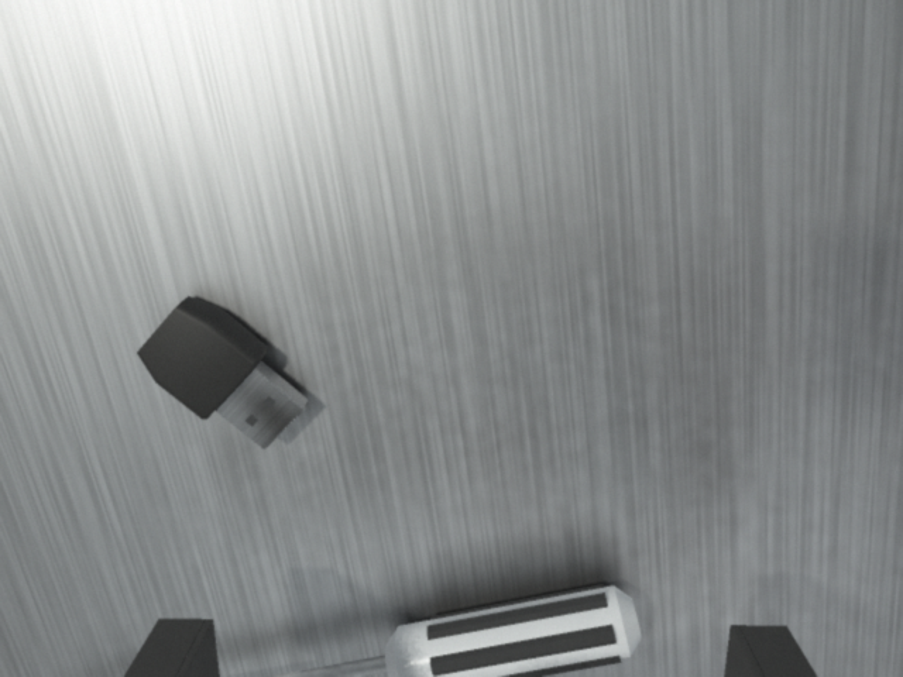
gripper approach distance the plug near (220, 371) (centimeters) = 2
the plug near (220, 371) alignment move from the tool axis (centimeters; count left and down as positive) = [5, -5]
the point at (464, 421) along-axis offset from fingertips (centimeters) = 3
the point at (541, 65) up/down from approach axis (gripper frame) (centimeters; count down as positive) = -10
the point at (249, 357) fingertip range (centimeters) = 7
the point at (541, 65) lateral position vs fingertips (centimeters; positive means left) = -1
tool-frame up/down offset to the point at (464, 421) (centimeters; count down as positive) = -3
